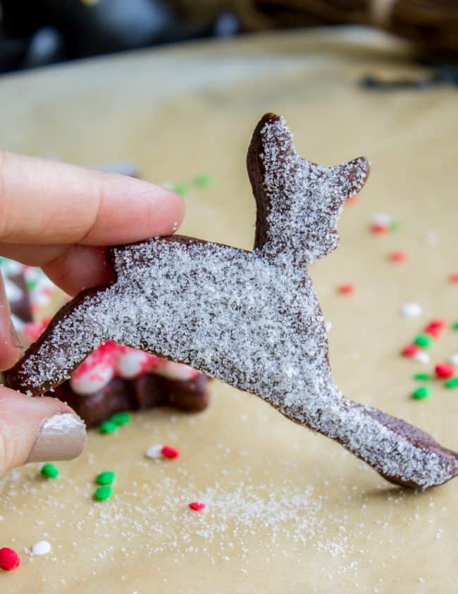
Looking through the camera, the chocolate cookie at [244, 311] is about 226 mm away.
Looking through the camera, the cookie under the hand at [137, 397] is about 281 mm away.
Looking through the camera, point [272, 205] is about 223 mm away.
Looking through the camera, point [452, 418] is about 273 mm away.
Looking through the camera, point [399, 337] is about 308 mm away.
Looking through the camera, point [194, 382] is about 278 mm away.
